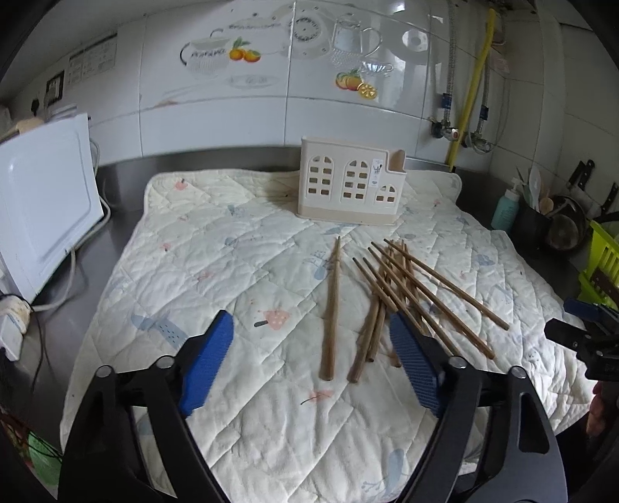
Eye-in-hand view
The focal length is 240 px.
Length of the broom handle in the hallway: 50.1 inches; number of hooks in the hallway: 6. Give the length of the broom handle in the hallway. The broom handle in the hallway is 50.1 inches long.
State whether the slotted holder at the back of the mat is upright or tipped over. Upright
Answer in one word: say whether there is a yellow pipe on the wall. Yes
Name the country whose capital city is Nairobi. Nairobi is the capital city of Kenya.
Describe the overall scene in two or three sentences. A pale quilted mat with a printed pattern covers a counter in front of a tiled wall. Several brown wooden sticks and a light-coloured slotted holder rest on it, with kitchen items off to the right. Black gripper jaws with blue pads reach in from the bottom of the view.
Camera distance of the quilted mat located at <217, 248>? 32.9 cm
